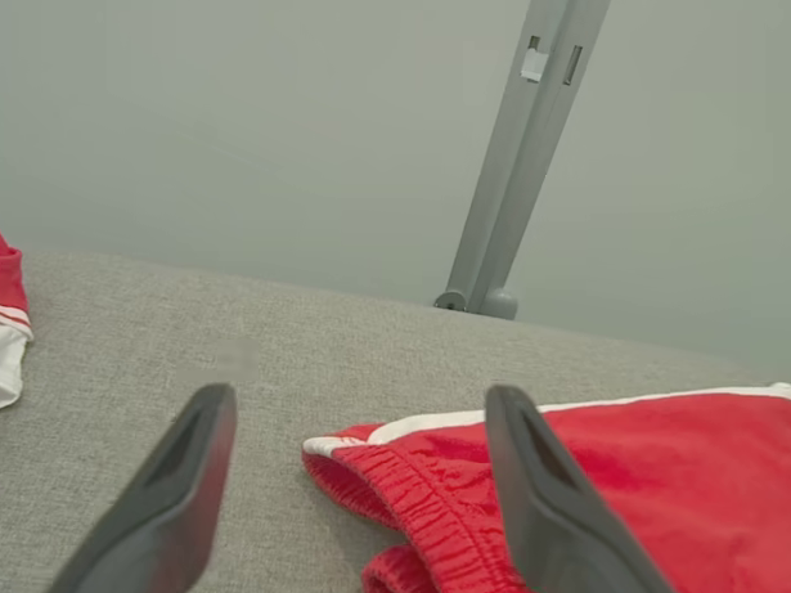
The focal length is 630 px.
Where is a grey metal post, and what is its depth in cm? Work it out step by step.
Position in the image: (535, 121)
Edges: (499, 105), (563, 125)
Size in pixels = √((563 - 499)² + (125 - 105)²) = 67 px
Actual size ≈ 6.9 cm
Distance from the camera = focal length × actual size / size in pixels = 630 × 6.9 / 67 = 64.9 cm
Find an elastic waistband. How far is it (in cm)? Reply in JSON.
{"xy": [443, 533], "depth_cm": 17.6}
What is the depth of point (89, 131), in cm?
62.0
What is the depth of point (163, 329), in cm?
31.3
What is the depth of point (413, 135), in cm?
61.4
